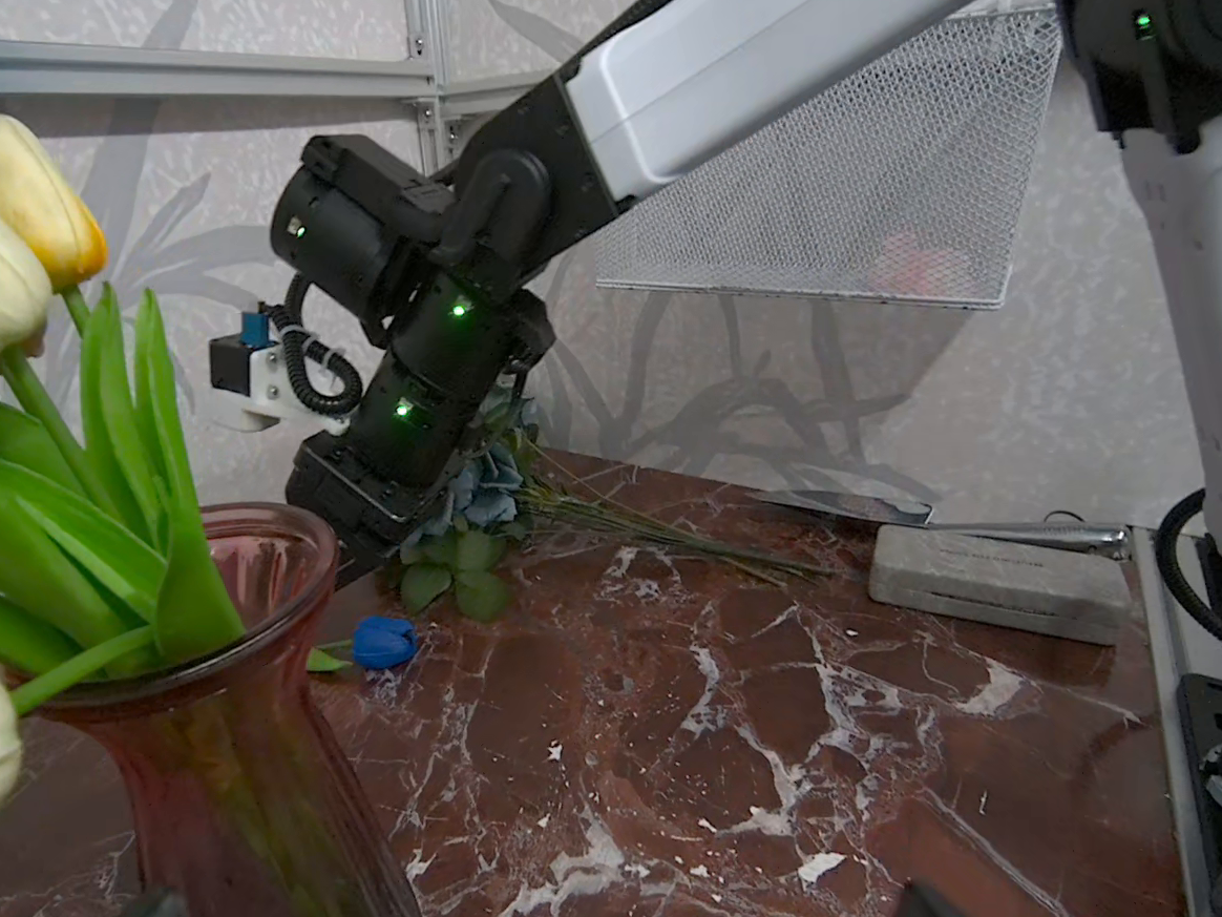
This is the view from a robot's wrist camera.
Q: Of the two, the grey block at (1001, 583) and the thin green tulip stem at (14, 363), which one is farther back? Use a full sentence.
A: Between the grey block at (1001, 583) and the thin green tulip stem at (14, 363), the more distant from the lens is the grey block.
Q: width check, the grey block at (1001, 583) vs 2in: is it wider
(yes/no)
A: Yes
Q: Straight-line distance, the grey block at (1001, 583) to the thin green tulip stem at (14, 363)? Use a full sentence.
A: The actual distance between the grey block at (1001, 583) and the thin green tulip stem at (14, 363) is close to 22.8in.
